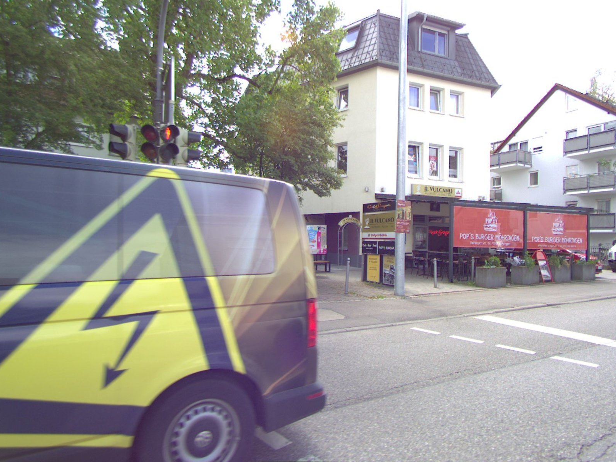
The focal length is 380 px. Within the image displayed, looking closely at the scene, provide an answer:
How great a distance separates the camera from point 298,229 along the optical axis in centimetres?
263

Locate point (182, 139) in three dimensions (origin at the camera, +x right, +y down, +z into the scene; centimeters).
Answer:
(-202, -142, 608)

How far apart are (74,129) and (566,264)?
16.4 m

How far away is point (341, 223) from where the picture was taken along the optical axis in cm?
288

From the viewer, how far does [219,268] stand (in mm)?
2267

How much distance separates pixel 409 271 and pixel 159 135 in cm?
1182

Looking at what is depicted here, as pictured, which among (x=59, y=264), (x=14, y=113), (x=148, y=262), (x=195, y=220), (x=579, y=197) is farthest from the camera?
(x=579, y=197)

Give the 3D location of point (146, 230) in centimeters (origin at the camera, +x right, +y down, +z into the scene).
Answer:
(-90, 0, 209)

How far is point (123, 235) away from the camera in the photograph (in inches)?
80.6

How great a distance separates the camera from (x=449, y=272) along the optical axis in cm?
1309

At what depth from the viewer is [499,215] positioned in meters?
13.9

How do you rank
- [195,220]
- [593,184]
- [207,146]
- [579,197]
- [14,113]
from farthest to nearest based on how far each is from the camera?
[579,197]
[593,184]
[207,146]
[14,113]
[195,220]

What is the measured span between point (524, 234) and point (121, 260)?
15554mm

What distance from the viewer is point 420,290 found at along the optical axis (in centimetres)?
1036

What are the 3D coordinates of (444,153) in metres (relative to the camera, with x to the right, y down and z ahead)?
(6.92, -3.80, 19.35)

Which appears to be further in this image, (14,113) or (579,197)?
(579,197)

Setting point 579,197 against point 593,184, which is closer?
point 593,184

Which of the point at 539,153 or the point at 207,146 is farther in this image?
the point at 539,153

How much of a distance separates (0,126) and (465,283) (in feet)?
39.1

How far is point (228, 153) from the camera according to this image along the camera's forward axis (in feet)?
42.5

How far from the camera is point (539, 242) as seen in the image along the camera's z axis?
582 inches

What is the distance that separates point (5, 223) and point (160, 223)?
2.27ft

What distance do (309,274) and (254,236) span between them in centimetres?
46
